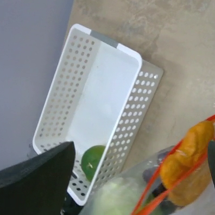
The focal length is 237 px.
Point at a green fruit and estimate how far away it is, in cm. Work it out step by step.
Position in the image: (93, 159)
Edges: (85, 174), (96, 145)
Apparent size = √((96 - 85)² + (174 - 145)²) = 31 px
Actual size ≈ 6.0 cm
Distance = focal length × actual size / apparent size = 237 × 6.0 / 31 = 45.9 cm
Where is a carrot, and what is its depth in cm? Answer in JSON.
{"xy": [188, 153], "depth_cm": 20.2}
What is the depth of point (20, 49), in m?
0.591
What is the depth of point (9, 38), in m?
0.566
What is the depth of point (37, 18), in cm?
60.2
